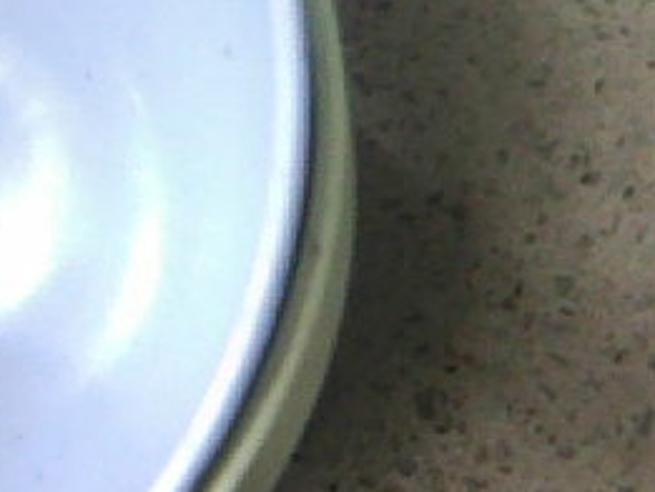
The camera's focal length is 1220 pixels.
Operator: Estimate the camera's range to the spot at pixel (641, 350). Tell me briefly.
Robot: 15.9 centimetres or so.
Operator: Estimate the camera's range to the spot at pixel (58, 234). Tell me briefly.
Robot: 17.1 centimetres or so.
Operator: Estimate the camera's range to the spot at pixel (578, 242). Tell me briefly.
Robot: 16.6 centimetres or so.
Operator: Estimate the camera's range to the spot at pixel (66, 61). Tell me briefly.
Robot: 17.1 centimetres or so.
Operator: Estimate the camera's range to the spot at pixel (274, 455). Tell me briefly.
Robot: 12.1 centimetres or so.
